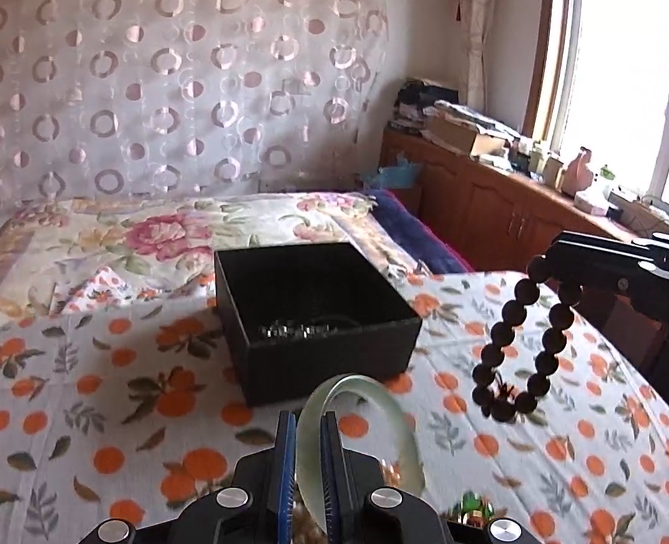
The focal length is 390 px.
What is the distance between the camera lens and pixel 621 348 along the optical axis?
131.7 centimetres

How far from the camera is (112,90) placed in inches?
60.86

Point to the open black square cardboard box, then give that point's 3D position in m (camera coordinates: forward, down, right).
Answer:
[315, 318], at (0.321, 0.039, -0.016)

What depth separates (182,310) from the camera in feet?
1.076

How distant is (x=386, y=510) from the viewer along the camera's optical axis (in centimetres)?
6.4

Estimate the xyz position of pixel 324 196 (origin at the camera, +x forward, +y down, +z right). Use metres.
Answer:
(1.491, -0.297, -0.038)

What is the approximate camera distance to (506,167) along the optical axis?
1658 mm

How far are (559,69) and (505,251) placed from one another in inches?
44.88

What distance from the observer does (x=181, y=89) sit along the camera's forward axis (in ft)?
5.603

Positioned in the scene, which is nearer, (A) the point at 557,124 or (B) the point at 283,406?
(B) the point at 283,406

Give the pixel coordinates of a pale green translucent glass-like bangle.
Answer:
(346, 402)

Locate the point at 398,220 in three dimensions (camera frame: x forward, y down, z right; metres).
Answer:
(1.380, -0.191, 0.232)

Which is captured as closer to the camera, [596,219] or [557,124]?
[596,219]

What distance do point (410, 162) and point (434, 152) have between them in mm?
174

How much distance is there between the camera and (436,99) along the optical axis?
2.000 metres

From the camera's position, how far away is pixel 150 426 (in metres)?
0.215

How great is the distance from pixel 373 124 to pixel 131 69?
1.409 m

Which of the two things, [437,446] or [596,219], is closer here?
[437,446]

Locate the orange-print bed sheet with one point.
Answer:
(72, 421)

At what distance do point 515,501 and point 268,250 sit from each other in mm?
278
